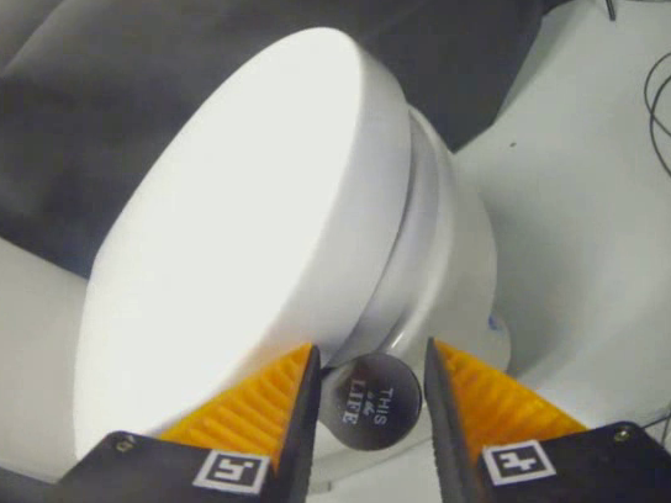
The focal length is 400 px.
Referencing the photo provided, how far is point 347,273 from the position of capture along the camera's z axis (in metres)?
0.15

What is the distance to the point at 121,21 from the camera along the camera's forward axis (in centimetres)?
41.1

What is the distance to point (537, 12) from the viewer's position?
1.854 ft

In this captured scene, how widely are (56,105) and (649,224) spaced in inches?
33.26

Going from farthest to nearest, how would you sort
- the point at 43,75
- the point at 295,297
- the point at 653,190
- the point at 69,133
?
the point at 69,133
the point at 43,75
the point at 653,190
the point at 295,297

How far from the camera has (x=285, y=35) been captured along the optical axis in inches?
19.03

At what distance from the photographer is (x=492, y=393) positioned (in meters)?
0.11

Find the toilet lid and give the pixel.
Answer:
(242, 232)

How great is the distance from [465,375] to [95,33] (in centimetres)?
61.5

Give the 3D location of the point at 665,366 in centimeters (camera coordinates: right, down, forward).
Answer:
(32.2, 15.0, 29.0)

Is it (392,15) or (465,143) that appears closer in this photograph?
(392,15)

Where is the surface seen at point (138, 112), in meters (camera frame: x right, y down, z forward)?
(-0.306, -0.229, 0.530)

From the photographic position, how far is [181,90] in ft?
1.70

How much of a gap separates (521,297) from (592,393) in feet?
0.55

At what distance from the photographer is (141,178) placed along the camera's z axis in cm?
62.2

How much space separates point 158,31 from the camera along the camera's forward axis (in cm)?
43.7

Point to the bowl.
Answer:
[439,232]

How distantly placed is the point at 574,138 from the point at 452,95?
8.86 inches

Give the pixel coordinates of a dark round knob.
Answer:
(371, 402)
